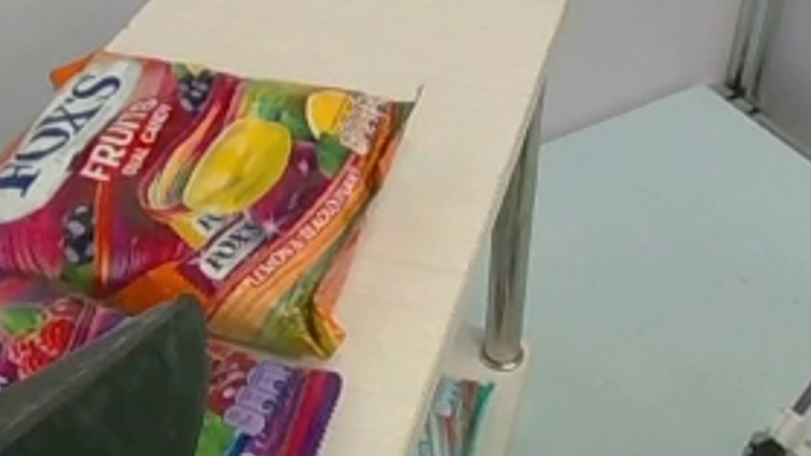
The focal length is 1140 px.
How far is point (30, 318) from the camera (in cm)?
34.4
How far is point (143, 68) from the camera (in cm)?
44.7
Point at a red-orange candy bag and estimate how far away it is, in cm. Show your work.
Position in the image: (167, 178)
Endpoints: (24, 136), (356, 232)
Size in the image = √((356 − 24)² + (232 − 136)²) = 346 px
Physical size ≈ 12.9 cm
Distance from the camera = focal length × physical size ÷ size in the image = 1140 × 12.9 ÷ 346 = 42.5 cm
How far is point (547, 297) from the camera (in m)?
0.913
